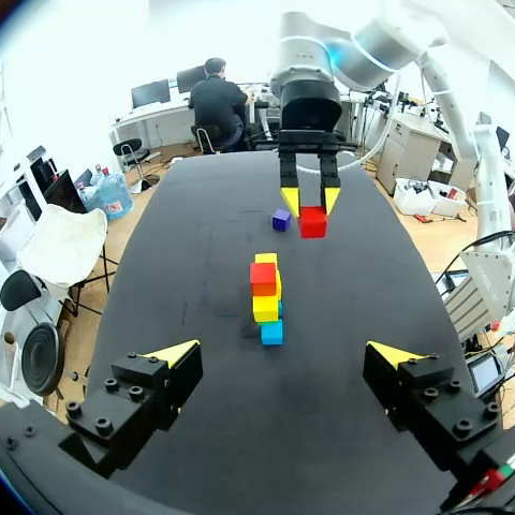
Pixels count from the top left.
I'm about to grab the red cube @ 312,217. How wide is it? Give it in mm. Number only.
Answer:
32
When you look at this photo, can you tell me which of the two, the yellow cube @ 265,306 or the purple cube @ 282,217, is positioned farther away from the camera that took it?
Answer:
purple cube
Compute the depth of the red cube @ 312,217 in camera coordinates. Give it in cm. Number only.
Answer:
26.7
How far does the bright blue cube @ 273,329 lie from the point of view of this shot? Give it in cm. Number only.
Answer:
31.2
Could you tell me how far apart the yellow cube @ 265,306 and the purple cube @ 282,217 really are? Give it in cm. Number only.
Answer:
24.9
